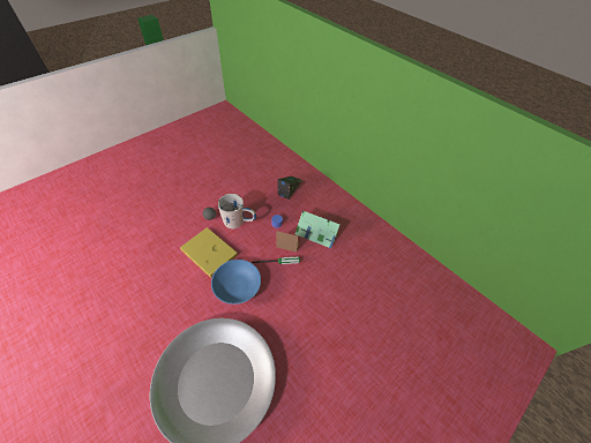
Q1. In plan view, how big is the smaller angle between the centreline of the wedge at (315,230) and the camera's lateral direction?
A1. Roughly 24 deg

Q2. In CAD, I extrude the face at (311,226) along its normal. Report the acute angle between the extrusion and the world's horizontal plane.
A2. Roughly 42 deg

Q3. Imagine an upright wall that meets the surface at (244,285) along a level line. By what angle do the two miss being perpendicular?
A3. Roughly 2 deg

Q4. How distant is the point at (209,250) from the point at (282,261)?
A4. Roughly 8.5 in

